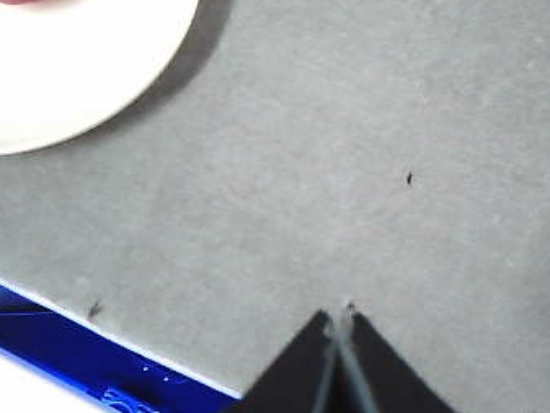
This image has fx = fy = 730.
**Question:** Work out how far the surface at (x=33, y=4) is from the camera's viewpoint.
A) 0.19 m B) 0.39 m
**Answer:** B

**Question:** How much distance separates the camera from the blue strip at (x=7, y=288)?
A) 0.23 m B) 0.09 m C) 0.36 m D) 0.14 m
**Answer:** C

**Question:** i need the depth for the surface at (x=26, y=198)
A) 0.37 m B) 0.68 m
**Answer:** A

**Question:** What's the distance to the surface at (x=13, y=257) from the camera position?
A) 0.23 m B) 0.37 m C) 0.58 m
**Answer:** B

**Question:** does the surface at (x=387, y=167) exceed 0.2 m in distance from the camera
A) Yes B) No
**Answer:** A

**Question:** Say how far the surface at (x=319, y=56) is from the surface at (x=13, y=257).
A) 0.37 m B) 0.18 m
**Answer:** B

